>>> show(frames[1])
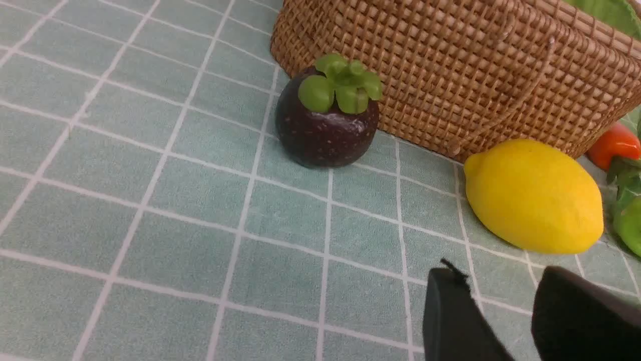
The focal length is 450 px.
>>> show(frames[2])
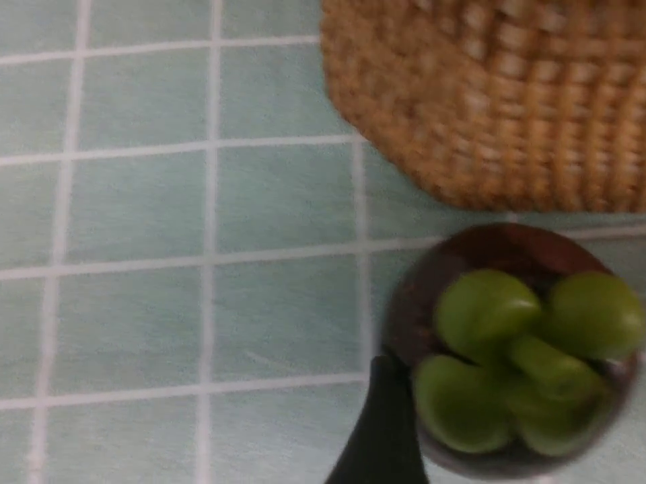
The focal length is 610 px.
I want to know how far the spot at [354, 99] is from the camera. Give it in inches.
6.8 inches
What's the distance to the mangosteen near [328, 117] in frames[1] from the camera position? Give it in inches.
9.9 inches
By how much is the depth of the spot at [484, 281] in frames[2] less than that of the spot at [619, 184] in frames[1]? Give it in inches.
10.5 inches
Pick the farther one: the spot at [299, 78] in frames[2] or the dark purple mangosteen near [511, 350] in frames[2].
the spot at [299, 78] in frames[2]
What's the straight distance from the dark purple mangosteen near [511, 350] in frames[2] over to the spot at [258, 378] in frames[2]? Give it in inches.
3.4 inches
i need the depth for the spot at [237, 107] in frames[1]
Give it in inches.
11.7 inches
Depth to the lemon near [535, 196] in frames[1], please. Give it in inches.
10.6 inches
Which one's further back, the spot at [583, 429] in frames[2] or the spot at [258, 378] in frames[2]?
the spot at [258, 378] in frames[2]
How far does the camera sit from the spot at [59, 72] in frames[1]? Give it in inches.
10.0 inches
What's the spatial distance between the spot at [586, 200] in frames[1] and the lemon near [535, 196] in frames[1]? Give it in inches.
1.2 inches
